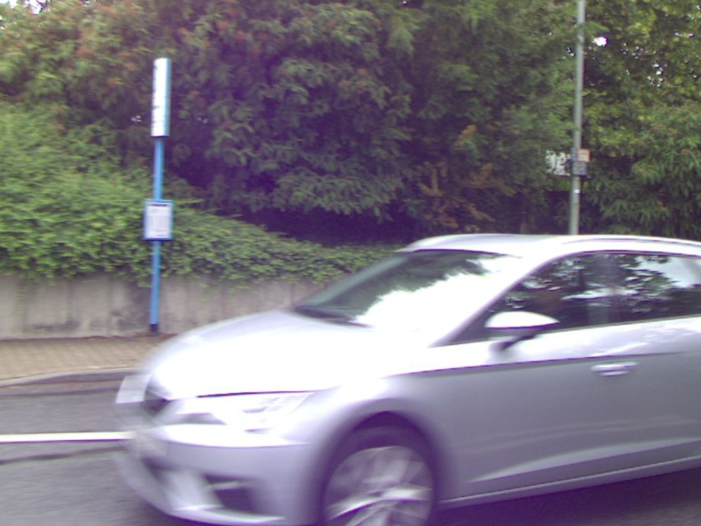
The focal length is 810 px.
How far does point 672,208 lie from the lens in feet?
48.4

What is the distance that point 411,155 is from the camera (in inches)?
507

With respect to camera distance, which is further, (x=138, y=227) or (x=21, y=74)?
(x=21, y=74)

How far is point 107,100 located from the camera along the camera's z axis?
10.8 m

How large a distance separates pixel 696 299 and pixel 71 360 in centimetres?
560

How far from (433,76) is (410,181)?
5.68 ft

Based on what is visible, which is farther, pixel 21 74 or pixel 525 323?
pixel 21 74

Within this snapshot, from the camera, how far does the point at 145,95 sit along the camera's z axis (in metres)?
10.2

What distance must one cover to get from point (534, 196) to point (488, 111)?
3316mm

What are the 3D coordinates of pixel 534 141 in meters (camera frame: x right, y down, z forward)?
(2.60, -1.67, 11.89)

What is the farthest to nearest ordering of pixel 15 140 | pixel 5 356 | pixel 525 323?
pixel 15 140, pixel 5 356, pixel 525 323

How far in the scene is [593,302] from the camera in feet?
15.1

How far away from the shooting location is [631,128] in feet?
47.3

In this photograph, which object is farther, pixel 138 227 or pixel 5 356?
pixel 138 227

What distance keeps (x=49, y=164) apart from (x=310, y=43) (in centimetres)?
369

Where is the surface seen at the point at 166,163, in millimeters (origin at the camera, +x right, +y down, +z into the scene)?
(-2582, -1341, 11163)

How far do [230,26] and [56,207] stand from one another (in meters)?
3.04

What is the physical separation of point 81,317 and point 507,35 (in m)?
6.88

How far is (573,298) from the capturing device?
4423 millimetres

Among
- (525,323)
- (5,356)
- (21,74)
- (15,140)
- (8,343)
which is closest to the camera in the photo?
(525,323)

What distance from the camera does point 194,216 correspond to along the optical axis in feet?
34.1

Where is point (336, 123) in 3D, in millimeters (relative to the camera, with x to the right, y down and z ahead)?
(-215, -1894, 11471)

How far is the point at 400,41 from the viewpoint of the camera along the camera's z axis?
10298mm
